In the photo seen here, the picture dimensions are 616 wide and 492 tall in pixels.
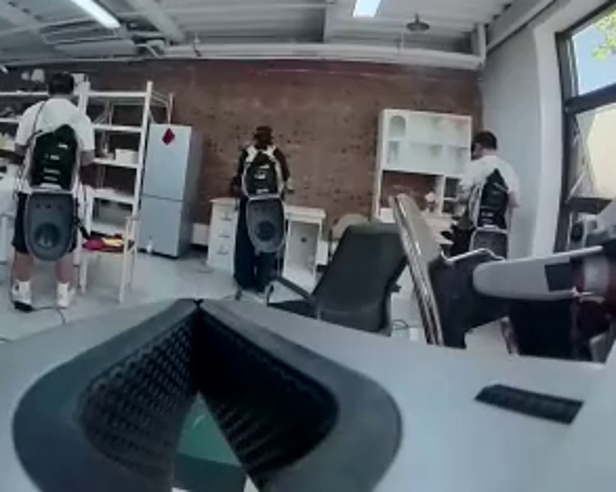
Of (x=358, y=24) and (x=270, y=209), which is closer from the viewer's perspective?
(x=270, y=209)

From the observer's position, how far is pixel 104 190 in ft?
11.17

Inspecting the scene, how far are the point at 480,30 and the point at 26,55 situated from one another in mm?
6386

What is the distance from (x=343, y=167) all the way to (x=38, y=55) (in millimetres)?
4859

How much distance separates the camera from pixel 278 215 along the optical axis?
267.2cm

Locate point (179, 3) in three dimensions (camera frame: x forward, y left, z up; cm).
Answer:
(250.0, 123.4, 254.8)

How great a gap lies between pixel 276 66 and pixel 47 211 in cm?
308.0

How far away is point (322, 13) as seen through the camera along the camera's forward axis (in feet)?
9.45

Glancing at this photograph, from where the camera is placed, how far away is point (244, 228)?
9.125 ft

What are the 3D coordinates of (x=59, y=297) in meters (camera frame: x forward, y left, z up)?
(1.792, 1.614, -0.466)

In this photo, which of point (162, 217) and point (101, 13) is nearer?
point (101, 13)

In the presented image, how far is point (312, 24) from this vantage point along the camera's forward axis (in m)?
3.15

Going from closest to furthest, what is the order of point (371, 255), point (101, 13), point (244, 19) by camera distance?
point (371, 255) → point (101, 13) → point (244, 19)

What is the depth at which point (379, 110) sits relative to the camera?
3.60 meters

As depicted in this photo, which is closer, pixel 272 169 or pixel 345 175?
pixel 272 169

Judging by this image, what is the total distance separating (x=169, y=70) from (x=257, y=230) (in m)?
2.60

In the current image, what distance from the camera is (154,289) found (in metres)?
2.52

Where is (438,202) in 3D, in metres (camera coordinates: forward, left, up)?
(3.582, -1.429, 0.412)

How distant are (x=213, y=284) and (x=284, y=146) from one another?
1.81m

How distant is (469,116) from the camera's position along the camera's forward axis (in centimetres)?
340.2

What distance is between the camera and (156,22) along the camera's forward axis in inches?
103.20

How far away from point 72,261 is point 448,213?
368.6cm

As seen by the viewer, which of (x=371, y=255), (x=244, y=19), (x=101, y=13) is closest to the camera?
(x=371, y=255)
